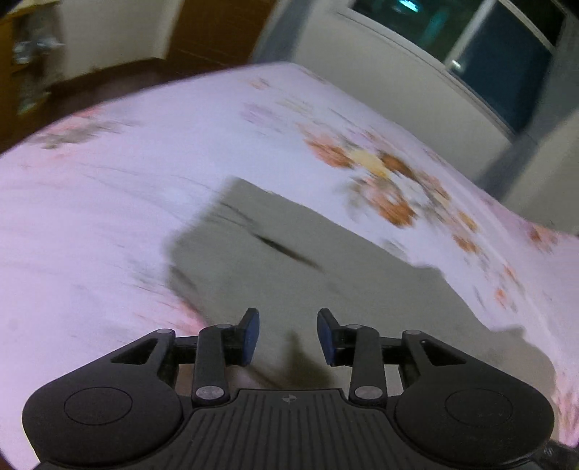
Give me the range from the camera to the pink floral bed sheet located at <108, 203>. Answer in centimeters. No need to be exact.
I'd say 21 cm.

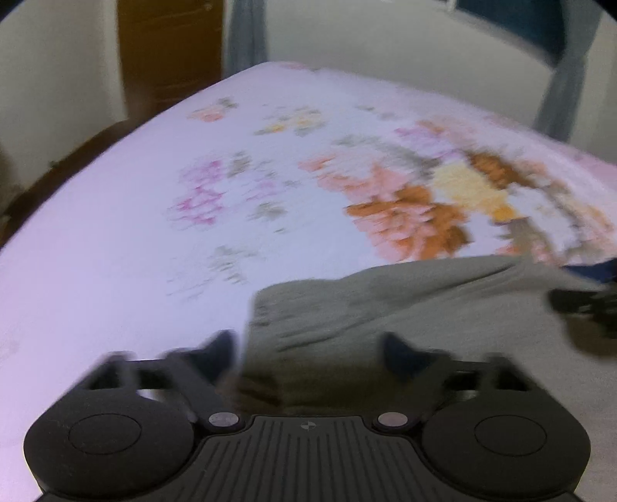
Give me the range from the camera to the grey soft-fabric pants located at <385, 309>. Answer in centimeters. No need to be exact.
I'd say 14 cm.

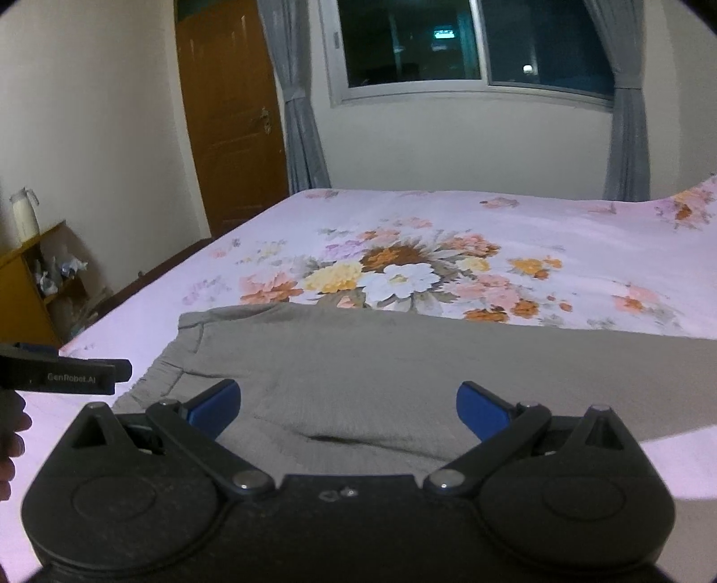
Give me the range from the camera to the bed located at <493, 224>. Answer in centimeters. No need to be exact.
I'd say 80 cm.

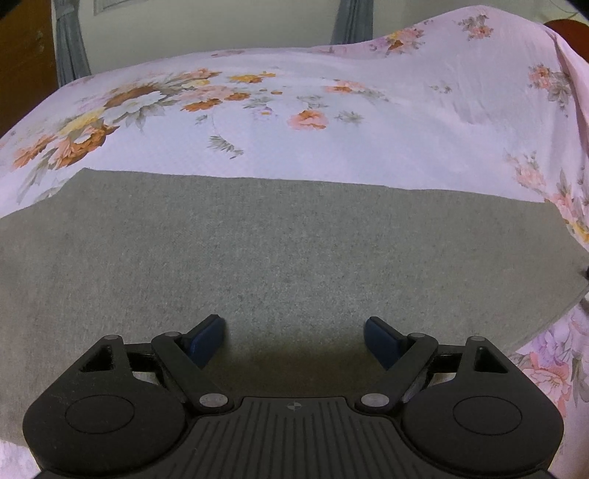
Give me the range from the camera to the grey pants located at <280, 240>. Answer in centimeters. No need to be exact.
I'd say 20 cm.

